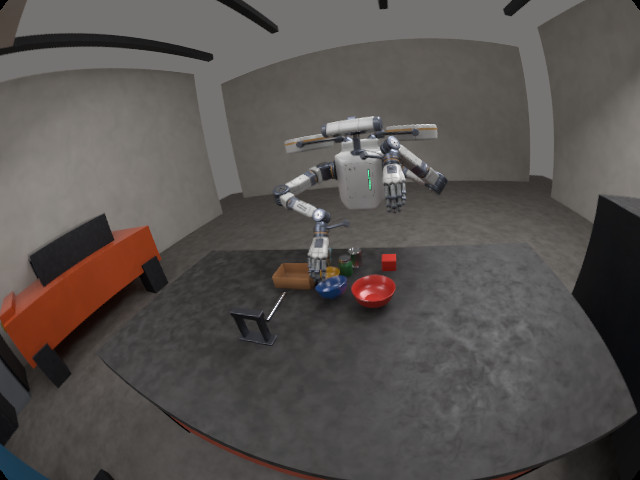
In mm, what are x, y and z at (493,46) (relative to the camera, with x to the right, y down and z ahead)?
(4690, -5231, 3619)

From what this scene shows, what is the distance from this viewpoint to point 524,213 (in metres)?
3.11

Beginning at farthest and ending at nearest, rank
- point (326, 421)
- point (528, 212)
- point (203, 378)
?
point (528, 212) → point (203, 378) → point (326, 421)

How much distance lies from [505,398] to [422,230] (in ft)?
10.13

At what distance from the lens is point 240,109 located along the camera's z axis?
20.955 feet

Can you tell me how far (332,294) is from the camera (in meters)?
0.80

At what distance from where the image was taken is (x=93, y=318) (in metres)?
2.20

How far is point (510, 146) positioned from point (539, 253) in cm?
465.5

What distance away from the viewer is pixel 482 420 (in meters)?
0.33

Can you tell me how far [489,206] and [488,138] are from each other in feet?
9.26

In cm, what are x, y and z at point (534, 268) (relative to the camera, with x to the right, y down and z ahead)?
(92.3, 12.3, 72.1)

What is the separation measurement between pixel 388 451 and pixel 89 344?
11.069ft

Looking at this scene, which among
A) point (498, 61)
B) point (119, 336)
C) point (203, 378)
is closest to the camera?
point (203, 378)

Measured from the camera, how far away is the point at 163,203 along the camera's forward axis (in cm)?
425.7

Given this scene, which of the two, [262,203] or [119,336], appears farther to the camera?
[262,203]

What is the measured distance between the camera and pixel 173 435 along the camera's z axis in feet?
3.17

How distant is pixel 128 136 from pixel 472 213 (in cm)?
651.0

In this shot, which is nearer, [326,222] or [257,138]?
[326,222]

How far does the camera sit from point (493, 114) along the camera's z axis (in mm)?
4550

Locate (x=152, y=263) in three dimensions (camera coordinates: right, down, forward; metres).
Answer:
(-2.293, 0.322, 2.679)

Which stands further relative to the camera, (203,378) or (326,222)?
(326,222)

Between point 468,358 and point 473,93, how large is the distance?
6845mm

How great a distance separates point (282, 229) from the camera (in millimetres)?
4159
